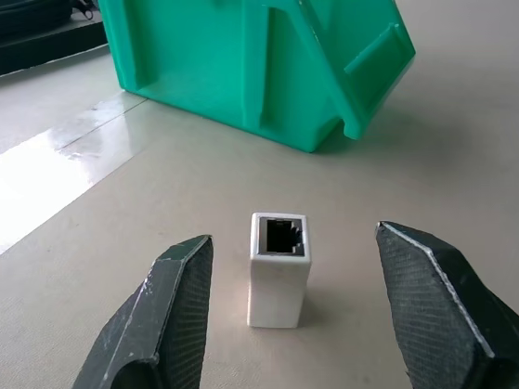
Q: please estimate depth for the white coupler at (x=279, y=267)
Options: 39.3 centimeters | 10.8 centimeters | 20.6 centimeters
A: 10.8 centimeters
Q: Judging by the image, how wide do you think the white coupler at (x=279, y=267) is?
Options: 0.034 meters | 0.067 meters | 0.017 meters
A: 0.017 meters
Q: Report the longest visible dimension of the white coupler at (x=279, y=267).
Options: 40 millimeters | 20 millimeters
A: 40 millimeters
